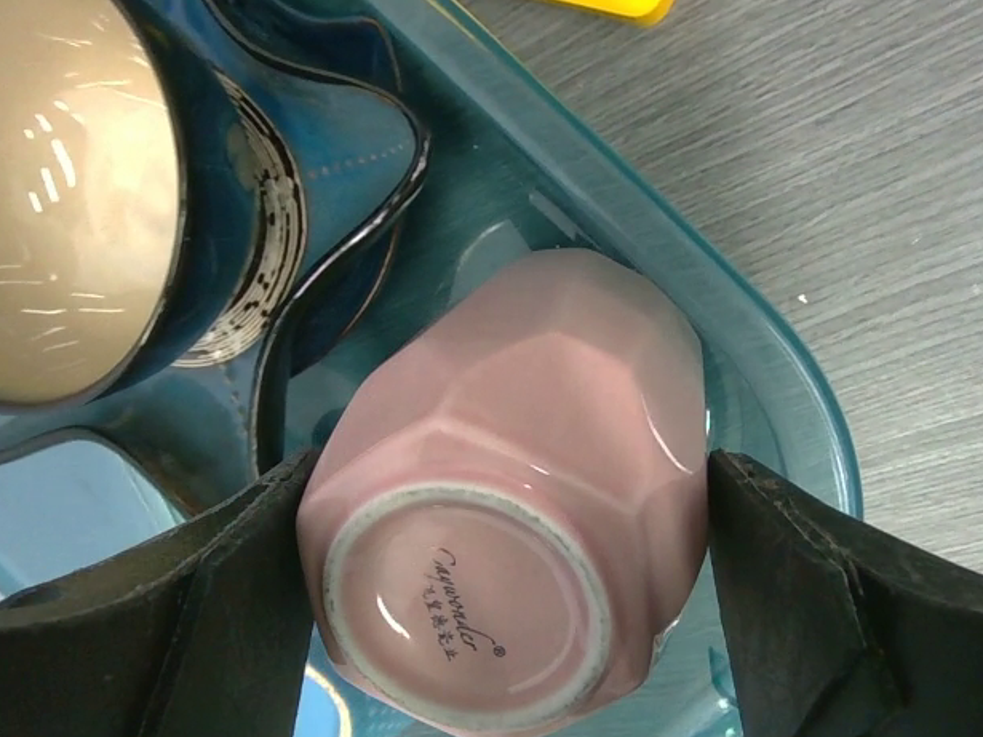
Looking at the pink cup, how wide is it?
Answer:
66 millimetres.
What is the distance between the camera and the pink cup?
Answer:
103 millimetres.
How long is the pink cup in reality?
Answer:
102 millimetres.
